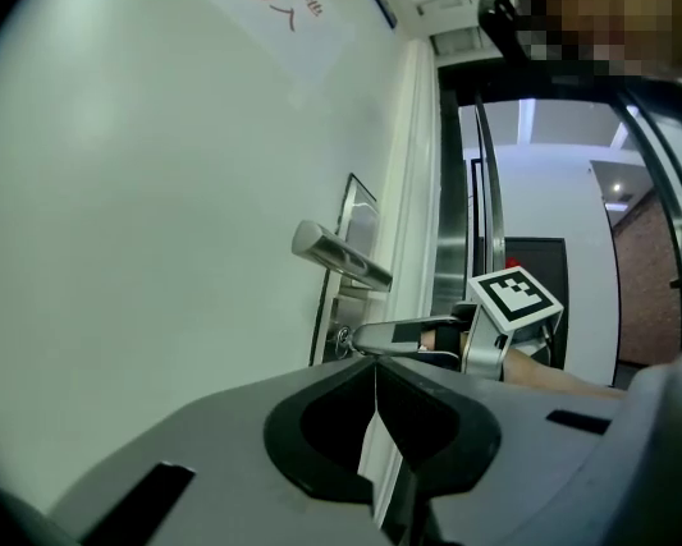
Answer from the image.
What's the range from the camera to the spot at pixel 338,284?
0.216 meters
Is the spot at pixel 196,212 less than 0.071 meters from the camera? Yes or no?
No
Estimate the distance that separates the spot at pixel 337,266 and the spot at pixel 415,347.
0.092 meters
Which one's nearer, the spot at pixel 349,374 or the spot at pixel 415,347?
The spot at pixel 349,374
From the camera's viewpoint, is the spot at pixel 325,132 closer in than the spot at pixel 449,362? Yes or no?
No
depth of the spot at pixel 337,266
0.131 meters
